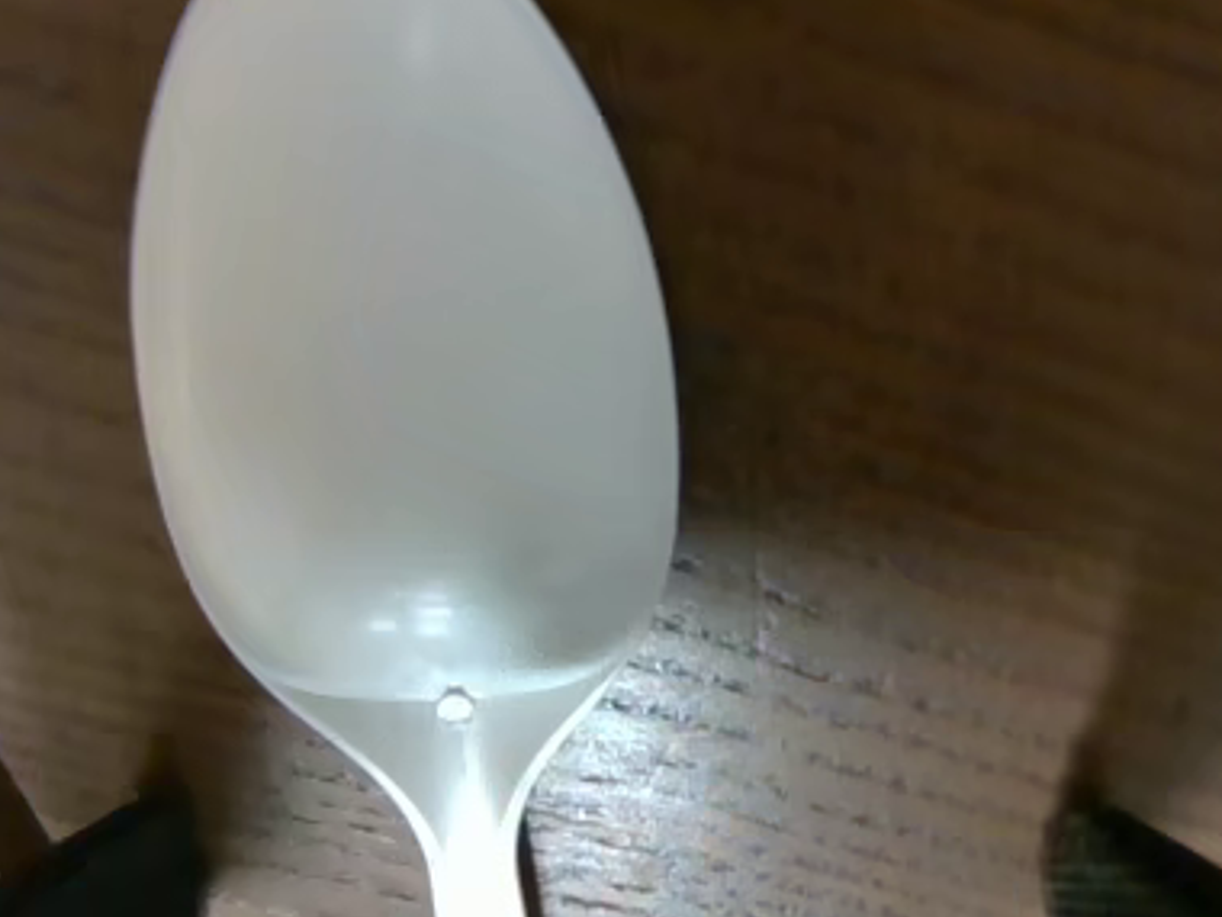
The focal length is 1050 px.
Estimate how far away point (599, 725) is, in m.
0.090
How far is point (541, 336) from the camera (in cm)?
7.3
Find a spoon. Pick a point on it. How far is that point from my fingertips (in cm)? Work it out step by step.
Where the fingertips would meet: pixel (598, 862), depth ≈ 9.5 cm
Spoon: pixel (397, 313), depth ≈ 7.3 cm
Ahead = object depth - fingertip depth = 7.3 - 9.5 = -2.2 cm
Right of the fingertips ≈ -1.4 cm
Down from the fingertips ≈ -4.6 cm
Straight-line distance = √(ahead² + right² + down²) = √((-2.2)² + (-1.4)² + (-4.6)²) = 5.3 cm
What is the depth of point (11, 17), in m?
0.066
